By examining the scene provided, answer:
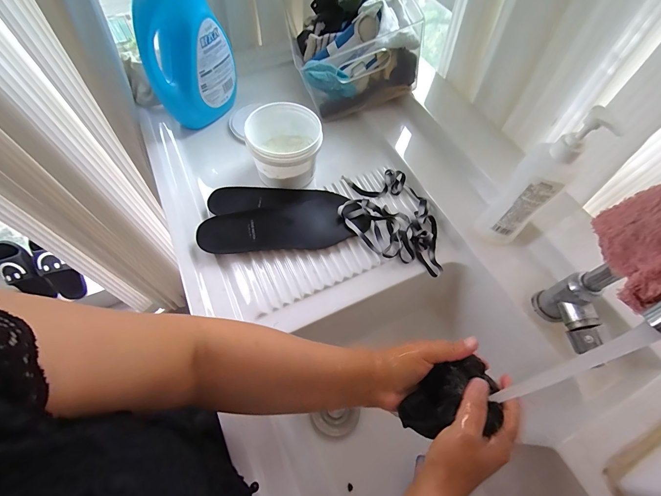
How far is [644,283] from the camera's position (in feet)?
0.793

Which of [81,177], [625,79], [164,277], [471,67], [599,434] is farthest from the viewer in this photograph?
[164,277]

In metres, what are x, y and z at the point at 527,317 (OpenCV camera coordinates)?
(0.299, 0.106, 0.476)

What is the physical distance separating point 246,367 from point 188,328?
0.228ft

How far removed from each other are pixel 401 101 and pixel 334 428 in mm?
648

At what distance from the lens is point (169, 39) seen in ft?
1.712

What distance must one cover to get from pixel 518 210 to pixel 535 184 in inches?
2.00

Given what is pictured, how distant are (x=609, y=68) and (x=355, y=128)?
42.6 centimetres

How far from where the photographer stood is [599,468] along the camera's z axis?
342mm

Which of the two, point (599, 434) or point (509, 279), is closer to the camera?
point (599, 434)

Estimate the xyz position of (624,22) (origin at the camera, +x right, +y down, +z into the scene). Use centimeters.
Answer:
(34.8, -26.6, 37.1)

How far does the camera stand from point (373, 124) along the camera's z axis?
699 millimetres

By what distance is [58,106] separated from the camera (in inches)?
23.21

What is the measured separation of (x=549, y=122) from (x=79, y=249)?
1104mm

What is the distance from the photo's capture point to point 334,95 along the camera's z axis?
629 mm

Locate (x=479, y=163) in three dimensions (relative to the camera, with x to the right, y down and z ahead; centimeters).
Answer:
(32.0, -18.1, 67.4)

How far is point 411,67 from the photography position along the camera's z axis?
2.006 ft

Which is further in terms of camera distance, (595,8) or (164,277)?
(164,277)

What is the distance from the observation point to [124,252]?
0.902m

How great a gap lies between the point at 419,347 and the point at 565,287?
0.778 feet

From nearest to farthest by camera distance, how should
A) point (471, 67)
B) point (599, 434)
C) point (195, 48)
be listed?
1. point (599, 434)
2. point (195, 48)
3. point (471, 67)

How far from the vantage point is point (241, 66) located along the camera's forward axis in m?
0.810

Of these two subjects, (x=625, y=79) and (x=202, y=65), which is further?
(x=202, y=65)
